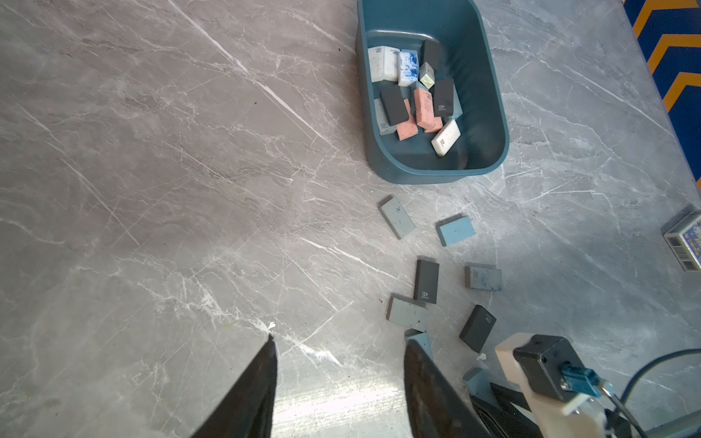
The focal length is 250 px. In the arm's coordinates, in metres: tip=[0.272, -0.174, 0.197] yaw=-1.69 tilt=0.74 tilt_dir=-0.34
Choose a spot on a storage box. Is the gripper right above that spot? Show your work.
Storage box: pixel (436, 176)
Spot straight below the gripper: (309, 307)
Offset right in the image ≈ 0.124 m
Offset up in the image ≈ 0.126 m
Image right, in the arm's axes = (cos(yaw), sin(yaw)) = (cos(-1.69), sin(-1.69)) = (-0.119, -0.993)
Image up, in the arm's axes = (-sin(yaw), cos(yaw)) = (0.993, -0.119)
Move = offset right × image right + offset up × image up = 0.124 × (-0.119, -0.993) + 0.126 × (0.993, -0.119) = (0.110, -0.138) m
New position = tip + move = (0.272, -0.174) + (0.110, -0.138) = (0.382, -0.312) m
Length of the move = √(0.110² + (-0.138)²) = 0.176 m
Lined up (within 0.02 m)? 0.176 ≥ 0.02, so no
